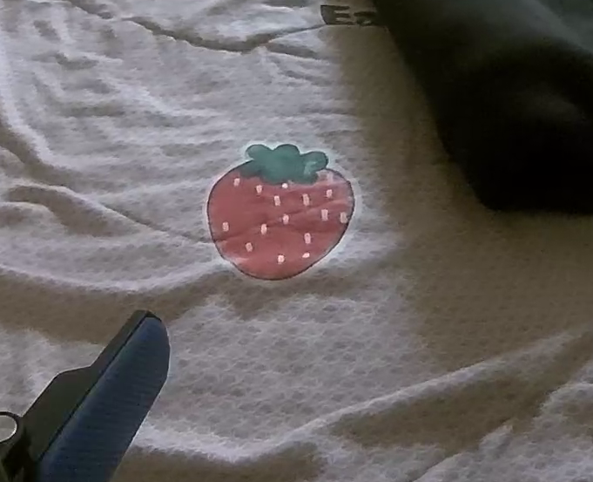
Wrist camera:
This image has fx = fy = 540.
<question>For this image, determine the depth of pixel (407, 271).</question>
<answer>About 0.189 m</answer>
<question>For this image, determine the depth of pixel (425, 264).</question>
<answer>About 0.191 m</answer>
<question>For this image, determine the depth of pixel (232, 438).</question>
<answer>About 0.151 m</answer>
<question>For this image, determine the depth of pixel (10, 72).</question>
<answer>About 0.261 m</answer>
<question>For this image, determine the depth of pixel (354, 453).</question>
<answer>About 0.147 m</answer>
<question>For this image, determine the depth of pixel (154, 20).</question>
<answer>About 0.292 m</answer>
